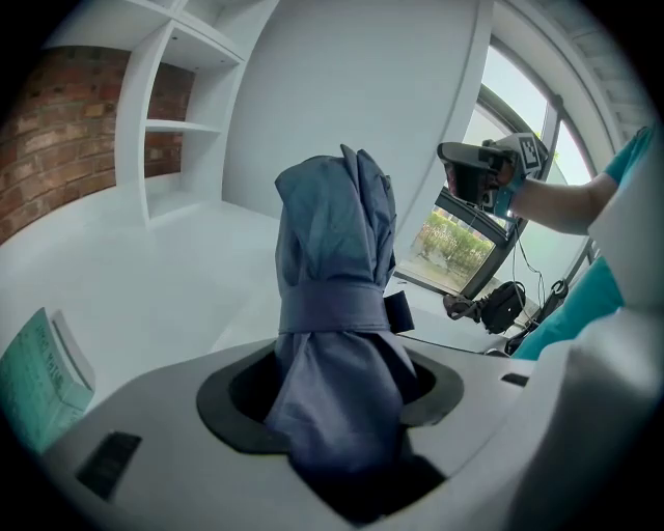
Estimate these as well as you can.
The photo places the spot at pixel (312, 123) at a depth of 56cm.
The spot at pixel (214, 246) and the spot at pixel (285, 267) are 30cm apart.
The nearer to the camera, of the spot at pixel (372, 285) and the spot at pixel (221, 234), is the spot at pixel (372, 285).
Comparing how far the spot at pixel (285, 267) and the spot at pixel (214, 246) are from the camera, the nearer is the spot at pixel (285, 267).
